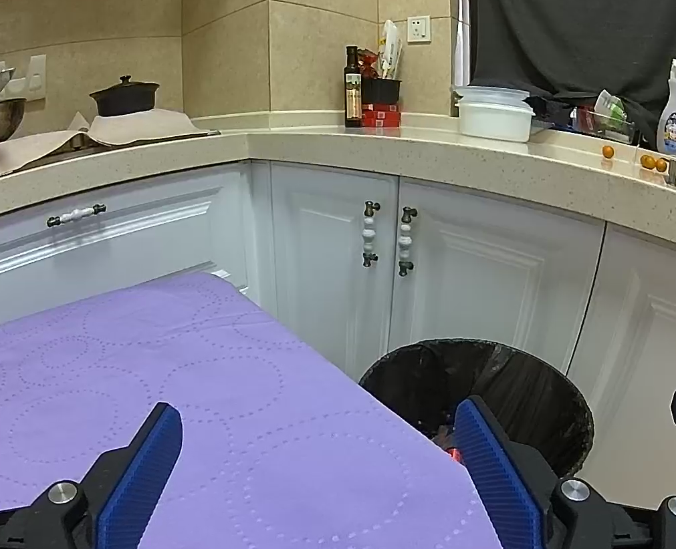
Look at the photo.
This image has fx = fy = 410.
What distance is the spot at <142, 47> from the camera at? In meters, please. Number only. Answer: 1.108
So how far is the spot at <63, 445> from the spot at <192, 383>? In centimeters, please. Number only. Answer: 12.3
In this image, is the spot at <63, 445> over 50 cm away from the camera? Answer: no
